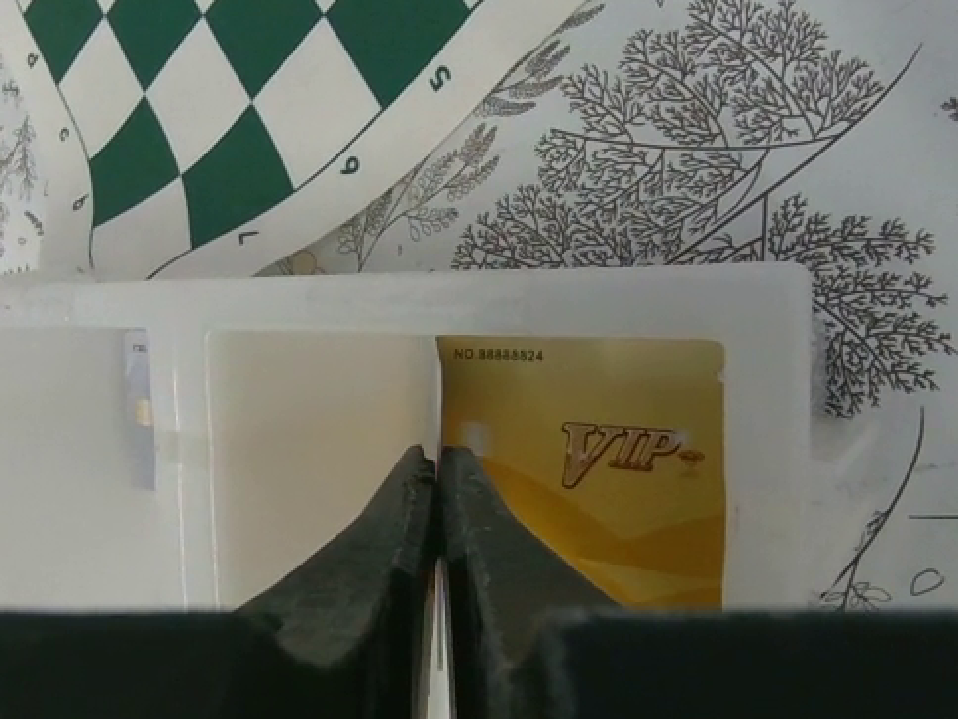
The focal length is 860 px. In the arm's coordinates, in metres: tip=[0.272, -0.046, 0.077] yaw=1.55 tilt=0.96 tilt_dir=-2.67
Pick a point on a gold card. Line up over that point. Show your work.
Gold card: pixel (590, 416)
Going straight down, the gripper lands at: (582, 424)
Offset right in the image ≈ 0.002 m
Offset up in the image ≈ 0.002 m
Image right, in the arm's axes = (cos(yaw), sin(yaw)) = (cos(1.55), sin(1.55)) = (0.021, 1.000)
Image up, in the arm's axes = (-sin(yaw), cos(yaw)) = (-1.000, 0.021)
Move = offset right × image right + offset up × image up = 0.002 × (0.021, 1.000) + 0.002 × (-1.000, 0.021) = (-0.002, 0.002) m
Goal = tip + move = (0.272, -0.046) + (-0.002, 0.002) = (0.270, -0.044) m
Length of the move = √((-0.002)² + 0.002²) = 0.003 m
Lined up already (within 0.02 m)? 0.003 < 0.02, so yes
